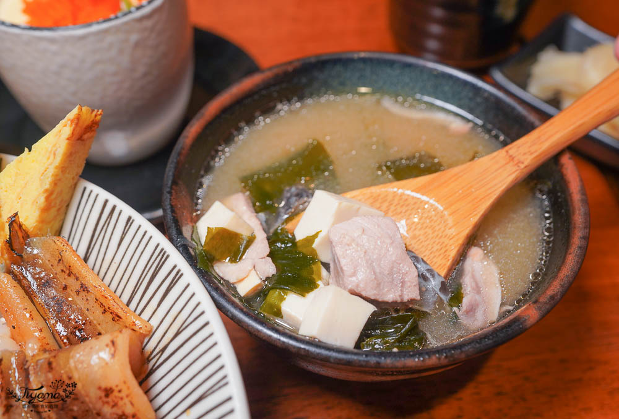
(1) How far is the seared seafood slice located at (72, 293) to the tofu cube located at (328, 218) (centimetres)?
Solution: 7.2 cm or so.
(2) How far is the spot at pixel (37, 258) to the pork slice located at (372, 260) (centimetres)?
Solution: 8.8 cm or so.
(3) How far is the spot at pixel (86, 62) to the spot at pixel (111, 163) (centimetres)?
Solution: 4.8 cm or so.
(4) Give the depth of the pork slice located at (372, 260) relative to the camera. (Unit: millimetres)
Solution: 195 mm, roughly.
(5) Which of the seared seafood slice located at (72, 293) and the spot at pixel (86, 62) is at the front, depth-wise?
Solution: Closer: the seared seafood slice located at (72, 293)
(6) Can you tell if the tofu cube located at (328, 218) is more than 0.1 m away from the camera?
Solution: Yes
